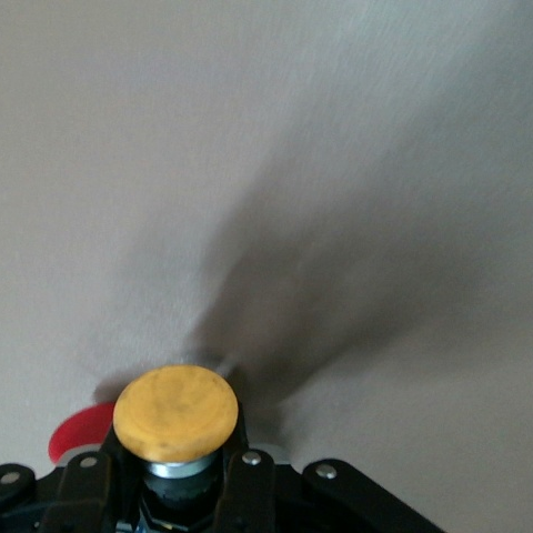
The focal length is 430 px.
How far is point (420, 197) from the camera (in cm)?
14.0
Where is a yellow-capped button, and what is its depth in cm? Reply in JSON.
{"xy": [176, 415], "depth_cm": 12.3}
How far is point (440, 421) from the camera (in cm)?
15.8
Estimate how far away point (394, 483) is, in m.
0.170
